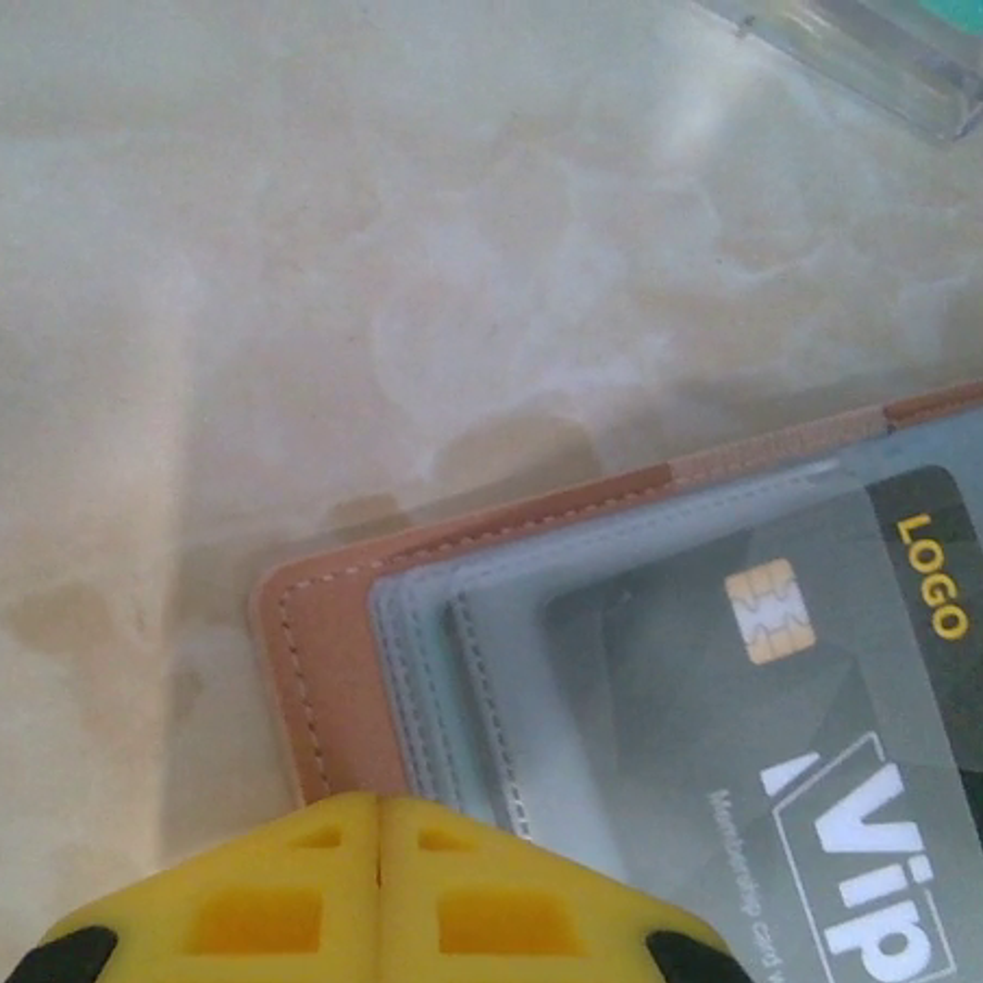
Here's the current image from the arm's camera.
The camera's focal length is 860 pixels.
Query: camera image wise should i go up or down to be aiming at the card holder at x=318, y=653
Result: up
Query: What distance along the pointing axis separates the jaws from the card holder at x=318, y=653 (centimeters)? Leave out the unit.
Result: 1.2
Query: How far is the VIP card at x=823, y=729 from my fingertips (centimeters)? Leave out the unit.
Result: 5.5
Query: L/R offset to the card holder at x=318, y=653 from the tips (centimeters)?
Result: left: 0.7
